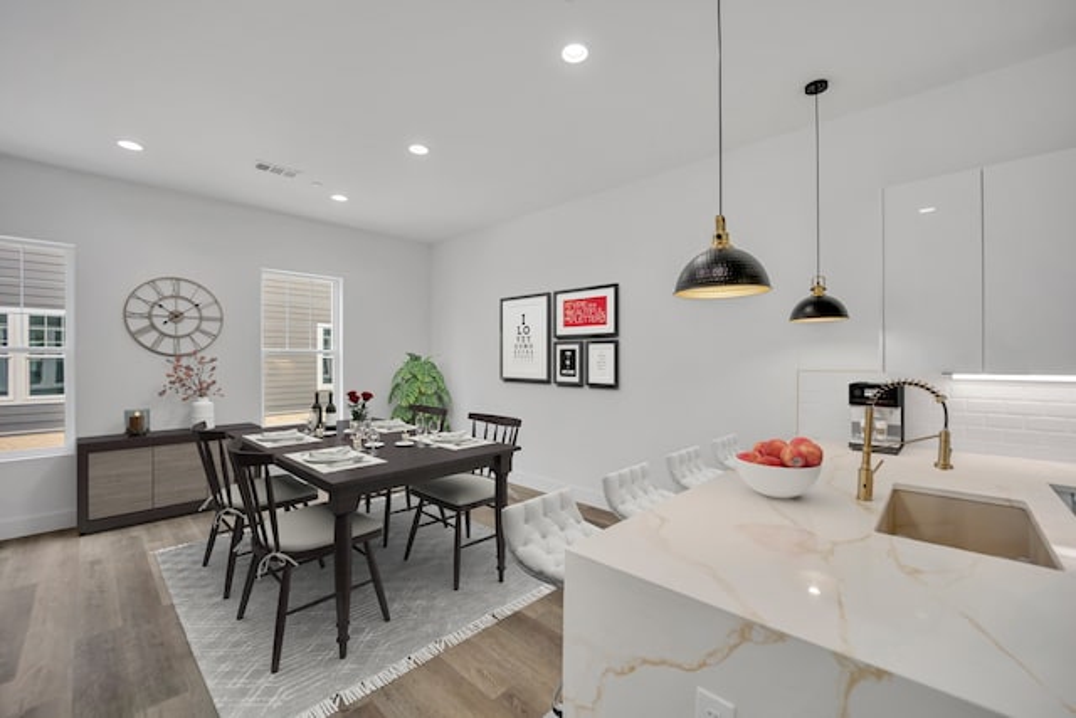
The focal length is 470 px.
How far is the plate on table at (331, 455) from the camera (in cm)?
268.8
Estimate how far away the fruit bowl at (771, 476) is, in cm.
160.4
